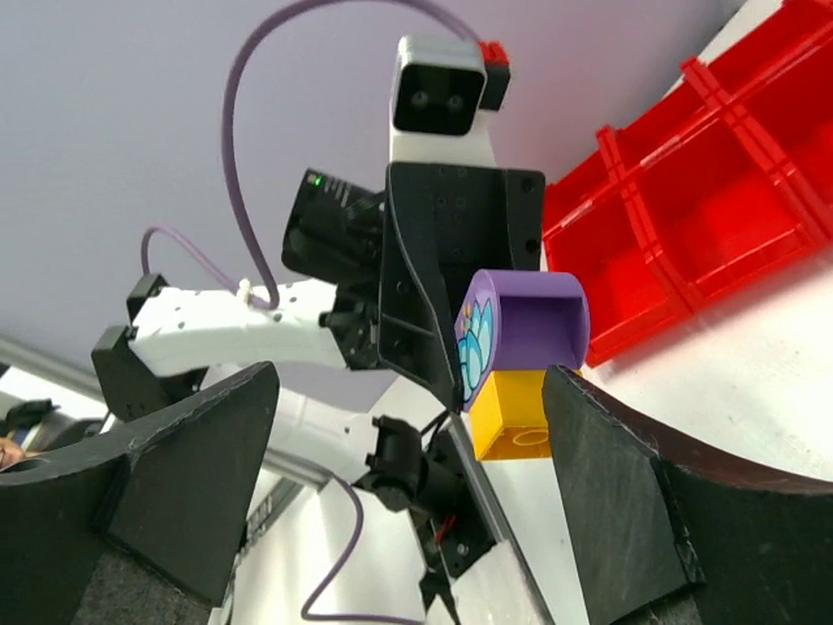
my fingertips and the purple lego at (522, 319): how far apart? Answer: 4.7 centimetres.
